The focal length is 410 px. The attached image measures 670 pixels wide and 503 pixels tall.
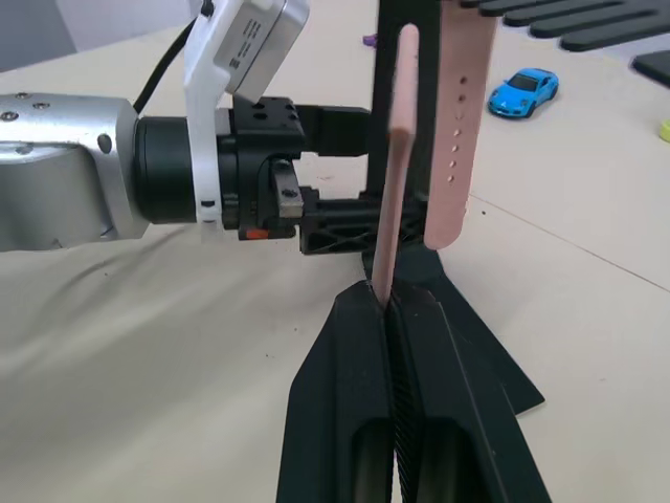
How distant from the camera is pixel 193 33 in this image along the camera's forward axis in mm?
160

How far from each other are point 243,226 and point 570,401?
0.19m

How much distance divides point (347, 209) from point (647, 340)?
0.655 feet

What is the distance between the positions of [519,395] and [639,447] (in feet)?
0.19

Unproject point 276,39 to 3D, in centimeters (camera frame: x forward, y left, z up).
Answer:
(14.3, 2.1, 7.5)

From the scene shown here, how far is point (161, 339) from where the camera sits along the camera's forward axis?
0.25 m

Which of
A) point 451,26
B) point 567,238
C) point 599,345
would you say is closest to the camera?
point 451,26

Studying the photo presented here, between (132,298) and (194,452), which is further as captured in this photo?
(132,298)

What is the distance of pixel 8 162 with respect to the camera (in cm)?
13.8

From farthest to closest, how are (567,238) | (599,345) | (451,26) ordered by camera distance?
(567,238) > (599,345) > (451,26)

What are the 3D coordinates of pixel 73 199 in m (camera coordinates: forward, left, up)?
(0.155, 0.100, 0.020)

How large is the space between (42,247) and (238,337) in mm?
116

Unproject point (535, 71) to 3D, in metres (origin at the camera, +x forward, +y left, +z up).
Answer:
(0.441, -0.215, 0.196)

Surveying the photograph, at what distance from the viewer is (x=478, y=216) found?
318mm

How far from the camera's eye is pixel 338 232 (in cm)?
18.7

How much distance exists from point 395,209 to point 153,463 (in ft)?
0.63

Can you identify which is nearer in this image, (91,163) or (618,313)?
(91,163)

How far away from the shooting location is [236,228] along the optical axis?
187mm

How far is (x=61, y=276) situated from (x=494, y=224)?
0.31 m

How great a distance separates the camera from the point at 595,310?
25.6 cm

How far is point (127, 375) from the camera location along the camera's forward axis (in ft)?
0.75

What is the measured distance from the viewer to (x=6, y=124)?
0.14 meters
